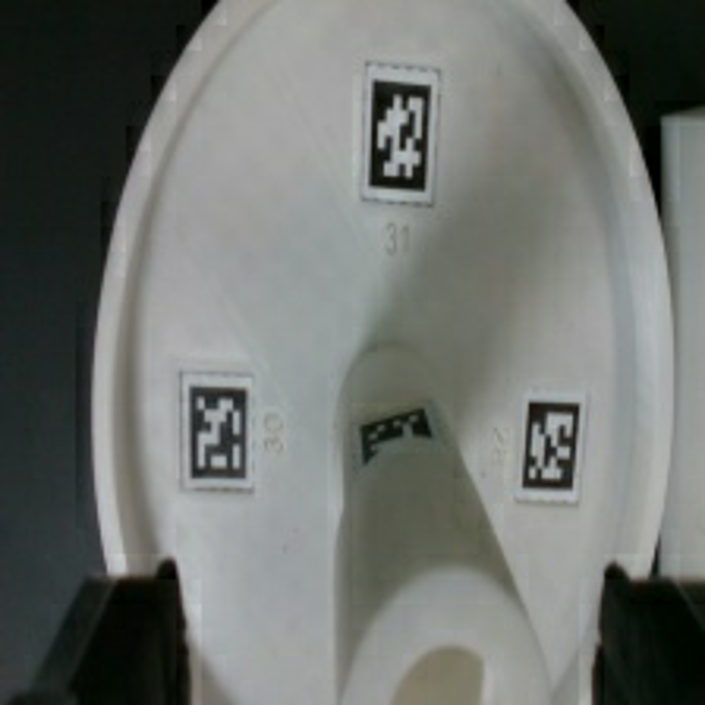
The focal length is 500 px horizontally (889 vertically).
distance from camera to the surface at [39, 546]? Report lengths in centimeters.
18.8 centimeters.
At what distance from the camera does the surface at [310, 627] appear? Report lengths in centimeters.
19.7 centimeters.
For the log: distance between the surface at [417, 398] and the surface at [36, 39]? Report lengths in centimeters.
14.2 centimeters.
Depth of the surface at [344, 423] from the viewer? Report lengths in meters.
0.173 meters.
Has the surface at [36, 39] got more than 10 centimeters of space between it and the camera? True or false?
True.
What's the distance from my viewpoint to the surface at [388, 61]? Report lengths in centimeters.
16.8 centimeters.
